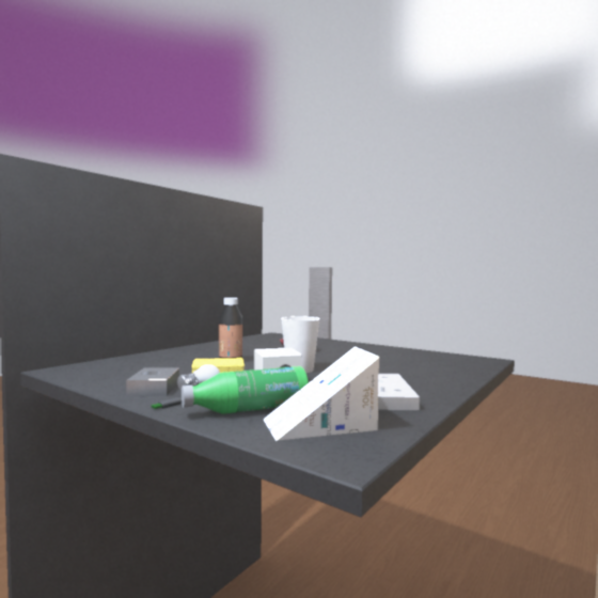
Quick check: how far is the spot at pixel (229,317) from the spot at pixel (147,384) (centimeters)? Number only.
29
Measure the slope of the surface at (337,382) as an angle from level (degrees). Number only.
35
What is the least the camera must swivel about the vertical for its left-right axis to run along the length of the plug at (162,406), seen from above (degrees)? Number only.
48
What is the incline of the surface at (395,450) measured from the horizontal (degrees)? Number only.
1
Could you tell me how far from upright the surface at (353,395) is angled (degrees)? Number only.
0
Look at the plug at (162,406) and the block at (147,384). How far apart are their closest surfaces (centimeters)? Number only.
4
